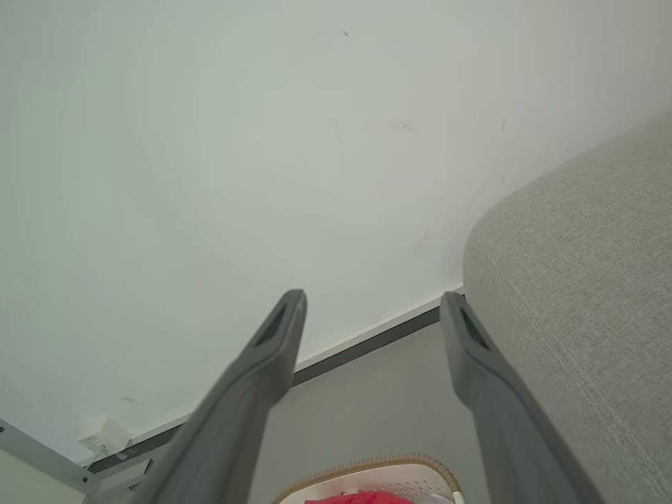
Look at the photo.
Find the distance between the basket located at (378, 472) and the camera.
42.5 centimeters
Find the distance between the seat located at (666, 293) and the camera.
18.6 centimeters
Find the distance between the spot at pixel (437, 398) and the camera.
60.5 centimeters
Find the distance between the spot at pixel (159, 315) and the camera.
77.2 centimeters
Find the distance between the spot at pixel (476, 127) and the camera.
58.0 centimeters
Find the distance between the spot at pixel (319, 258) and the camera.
70.0 centimeters
